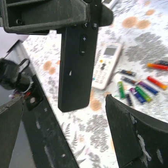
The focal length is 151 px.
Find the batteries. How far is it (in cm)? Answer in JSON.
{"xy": [144, 94], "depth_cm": 31.9}
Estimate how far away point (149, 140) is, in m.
0.07
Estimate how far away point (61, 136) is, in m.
0.41
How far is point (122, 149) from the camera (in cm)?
10.6
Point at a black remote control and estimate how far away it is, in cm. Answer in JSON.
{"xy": [79, 59], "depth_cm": 14.8}
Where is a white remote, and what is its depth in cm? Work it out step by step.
Position in the image: (107, 65)
Endpoints: (96, 88), (114, 43)
Apparent size = √((114 − 96)² + (88 − 43)²) = 48 px
Physical size ≈ 13.1 cm
Depth = focal length × physical size ÷ apparent size = 151 × 13.1 ÷ 48 = 41.2 cm
